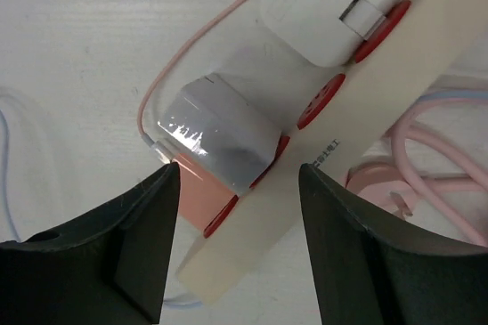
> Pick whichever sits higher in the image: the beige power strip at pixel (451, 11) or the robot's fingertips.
The beige power strip at pixel (451, 11).
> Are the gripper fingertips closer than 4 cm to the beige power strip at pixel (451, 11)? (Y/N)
N.
